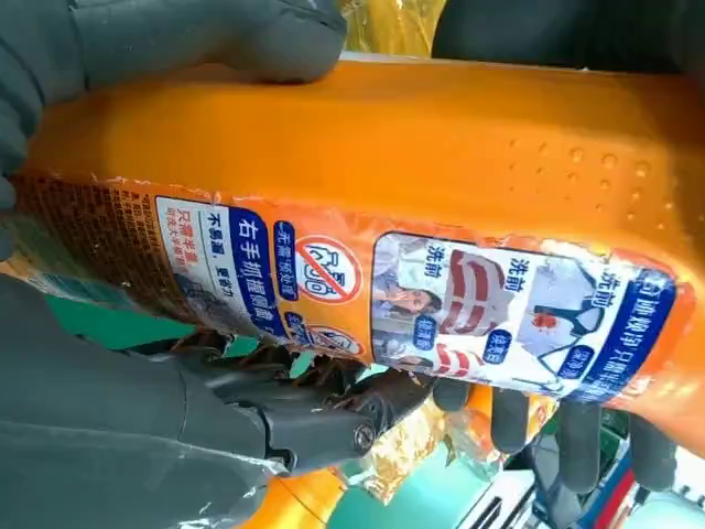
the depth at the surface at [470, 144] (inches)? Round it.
4 inches

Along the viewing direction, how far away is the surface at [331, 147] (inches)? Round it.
4 inches

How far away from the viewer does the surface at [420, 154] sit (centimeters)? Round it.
9 centimeters

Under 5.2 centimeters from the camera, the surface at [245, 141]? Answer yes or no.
no

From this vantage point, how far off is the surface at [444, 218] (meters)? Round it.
0.09 meters

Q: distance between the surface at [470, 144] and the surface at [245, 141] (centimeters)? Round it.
5 centimeters

